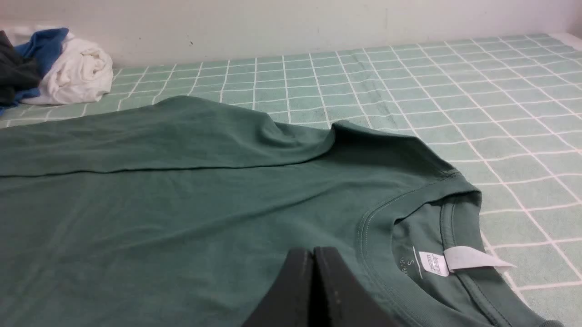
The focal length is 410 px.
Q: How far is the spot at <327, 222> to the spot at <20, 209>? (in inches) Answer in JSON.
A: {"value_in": 11.7}
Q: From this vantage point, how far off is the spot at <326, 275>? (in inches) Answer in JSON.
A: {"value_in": 3.8}
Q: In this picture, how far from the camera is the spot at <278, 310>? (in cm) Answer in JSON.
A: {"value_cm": 8.2}
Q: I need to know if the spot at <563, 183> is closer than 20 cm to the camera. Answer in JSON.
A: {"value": false}
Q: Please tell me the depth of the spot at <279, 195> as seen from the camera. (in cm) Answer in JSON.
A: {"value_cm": 39.1}
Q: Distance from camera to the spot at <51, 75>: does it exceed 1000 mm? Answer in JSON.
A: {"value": false}
